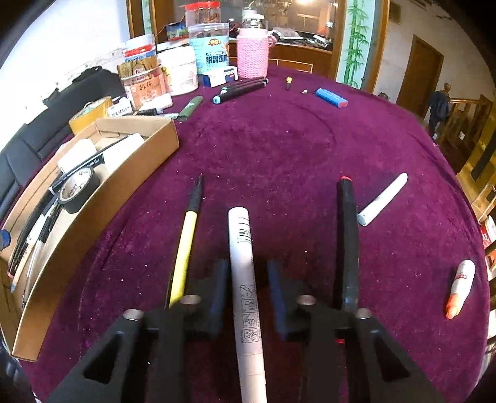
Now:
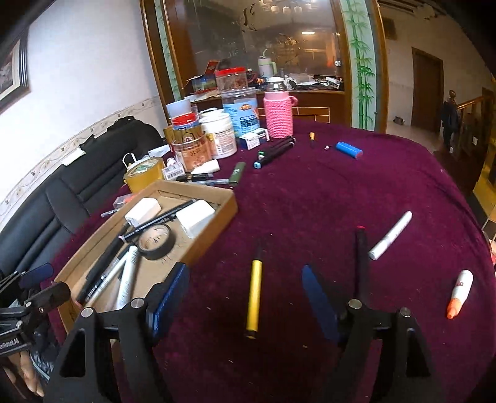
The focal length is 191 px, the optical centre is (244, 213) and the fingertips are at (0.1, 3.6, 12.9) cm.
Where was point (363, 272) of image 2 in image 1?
[349, 237]
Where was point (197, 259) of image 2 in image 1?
[113, 207]
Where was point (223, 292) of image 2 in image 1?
[141, 255]
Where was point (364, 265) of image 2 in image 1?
[350, 228]
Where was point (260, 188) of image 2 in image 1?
[214, 123]
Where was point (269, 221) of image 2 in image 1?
[218, 159]
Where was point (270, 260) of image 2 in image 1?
[211, 211]
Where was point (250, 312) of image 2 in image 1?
[173, 287]
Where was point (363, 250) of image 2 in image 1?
[349, 207]
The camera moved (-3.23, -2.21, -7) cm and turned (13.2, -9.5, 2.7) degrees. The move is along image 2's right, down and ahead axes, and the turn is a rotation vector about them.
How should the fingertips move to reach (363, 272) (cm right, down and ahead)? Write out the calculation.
Match in image 1: (349, 237)
Lens distortion: too large to triangulate
Estimated depth ≈ 17.3 cm
Right of the camera ≈ 13.0 cm
Down from the camera ≈ 6.4 cm
Offset = (right, down, depth) - fingertips = (13.0, 6.4, 17.3) - (0.1, 3.6, 12.9) = (12.9, 2.8, 4.4) cm
Is that point where the fingertips would close? no
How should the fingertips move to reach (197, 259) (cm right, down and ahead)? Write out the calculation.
Match in image 1: (113, 207)
Lens distortion: too large to triangulate
Estimated depth ≈ 22.6 cm
Right of the camera ≈ -5.9 cm
Down from the camera ≈ 5.6 cm
Offset = (right, down, depth) - fingertips = (-5.9, 5.6, 22.6) - (0.1, 3.6, 12.9) = (-6.0, 2.0, 9.7) cm
Is that point where the fingertips would close? no
